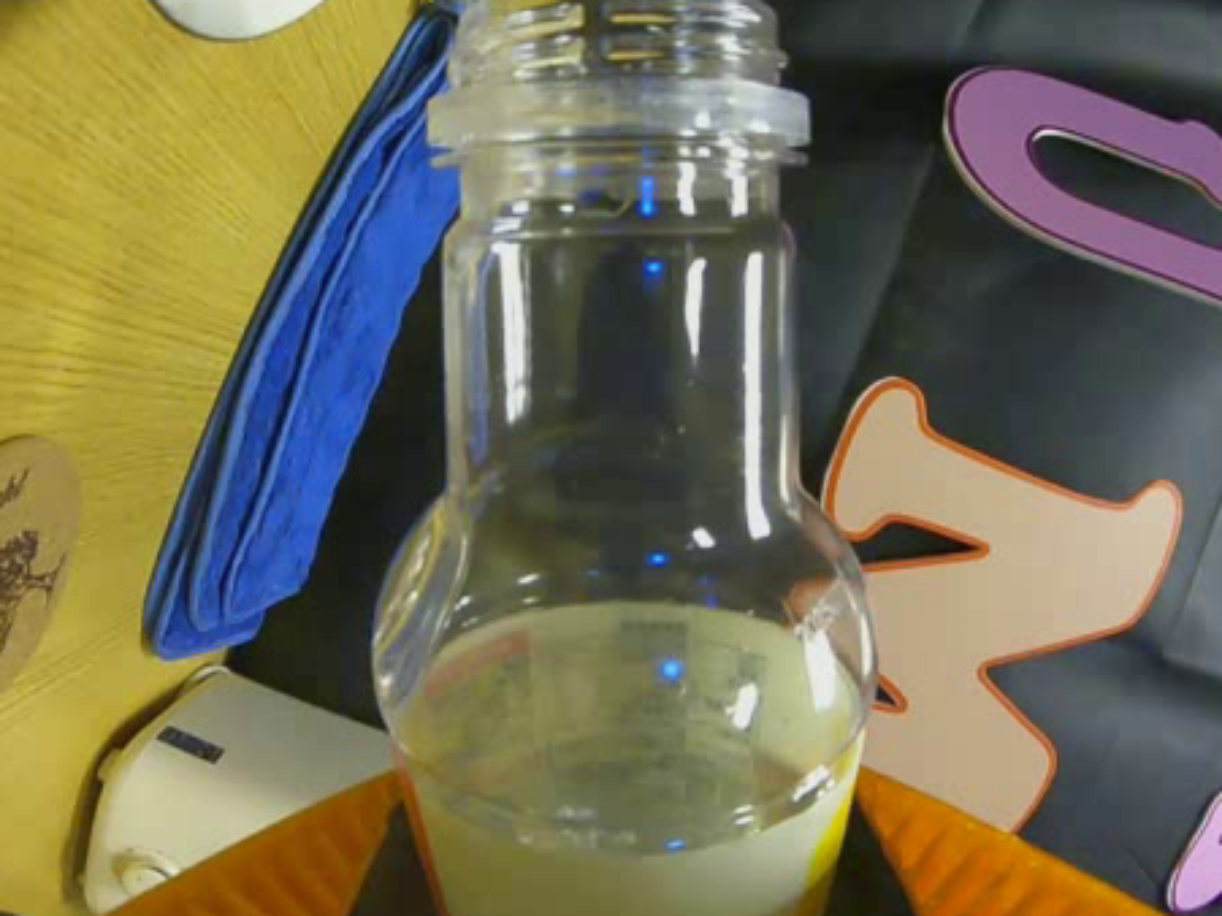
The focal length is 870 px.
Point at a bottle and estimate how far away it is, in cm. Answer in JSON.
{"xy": [624, 605], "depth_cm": 8.9}
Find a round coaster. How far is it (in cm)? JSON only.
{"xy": [9, 529], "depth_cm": 21.3}
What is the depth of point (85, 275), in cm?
21.3
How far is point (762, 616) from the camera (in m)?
0.09
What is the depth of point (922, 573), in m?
0.59
